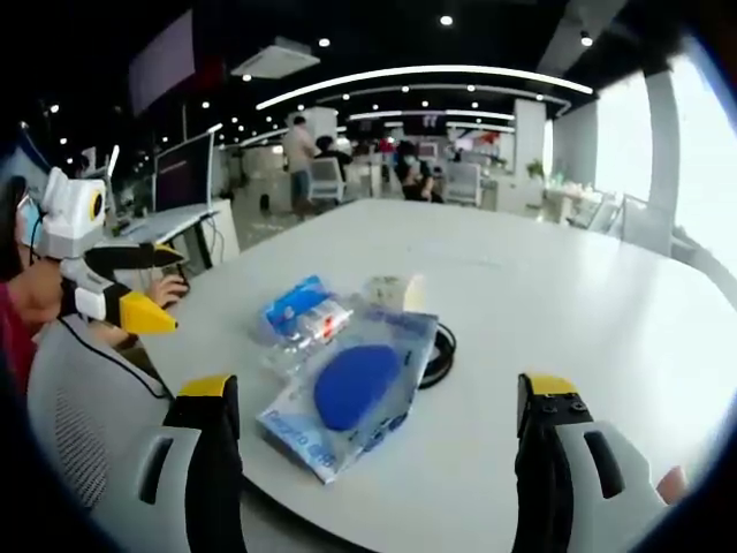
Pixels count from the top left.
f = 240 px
Estimate depth: the point at (539, 139). (in m) Reply in plain English.
Answer:
Measured from the camera, the point at (539, 139) is 3.8 metres away.
Is the point at (411, 103) or is the point at (534, 342) the farther one from the camera? Reply in plain English.
Answer:
Given the point at (411, 103) and the point at (534, 342), the farther one from the lens is the point at (411, 103).
Estimate how far from the lens the point at (328, 189) is. (in m) Reply in plain English.
Answer:
The point at (328, 189) sits 2.8 metres from the camera.
